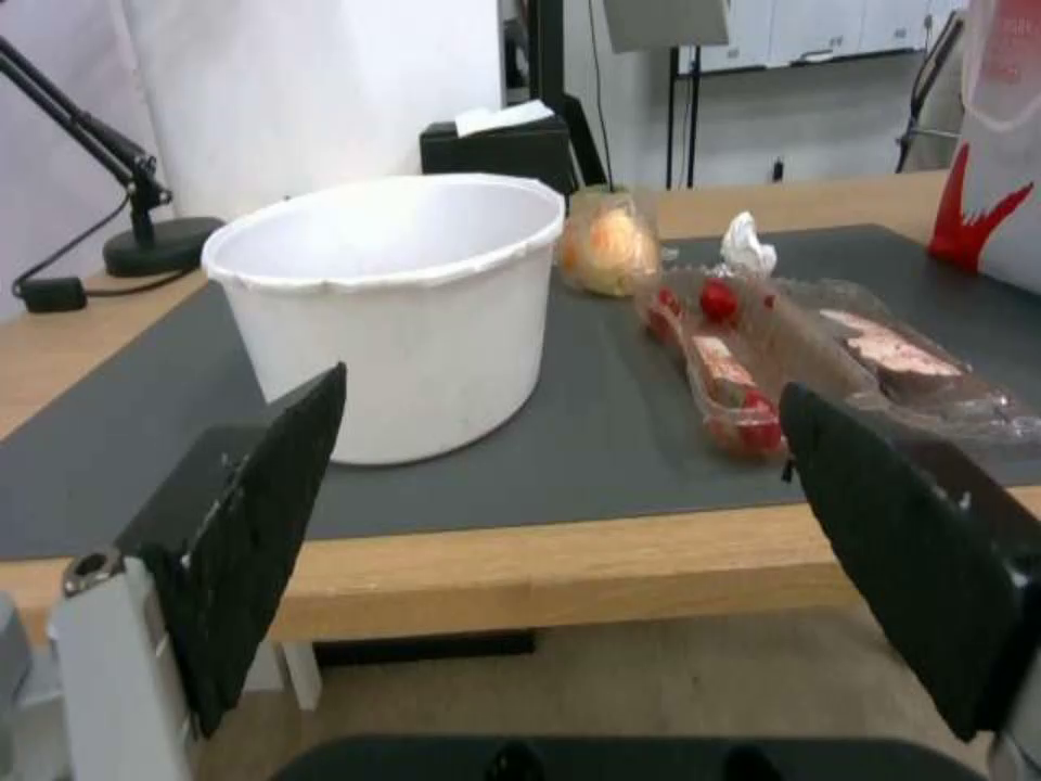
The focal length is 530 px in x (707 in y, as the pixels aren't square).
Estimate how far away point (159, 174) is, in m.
0.86
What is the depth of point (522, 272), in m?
0.30
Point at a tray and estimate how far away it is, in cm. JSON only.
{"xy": [824, 365], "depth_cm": 32.4}
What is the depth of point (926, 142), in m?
1.86
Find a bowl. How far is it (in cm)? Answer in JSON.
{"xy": [396, 308], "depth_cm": 26.5}
